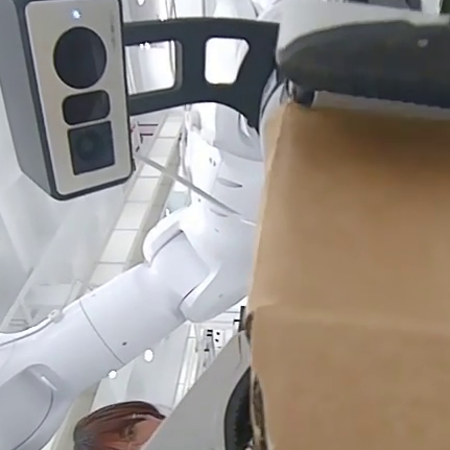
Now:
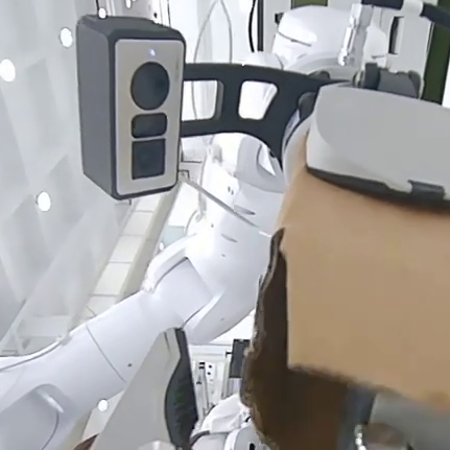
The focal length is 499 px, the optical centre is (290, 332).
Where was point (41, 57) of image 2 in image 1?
hidden
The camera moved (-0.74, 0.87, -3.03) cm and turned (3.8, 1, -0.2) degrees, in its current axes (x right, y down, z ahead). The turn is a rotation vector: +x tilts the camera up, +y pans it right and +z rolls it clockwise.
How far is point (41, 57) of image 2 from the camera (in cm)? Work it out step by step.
Same point in image 1: hidden, so can't triangulate
Depth ≈ 518.6 cm
